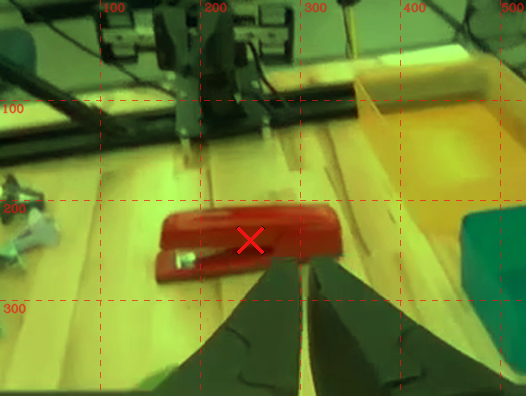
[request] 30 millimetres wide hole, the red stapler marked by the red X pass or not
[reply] No.
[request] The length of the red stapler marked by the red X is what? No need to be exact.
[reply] 169 millimetres.
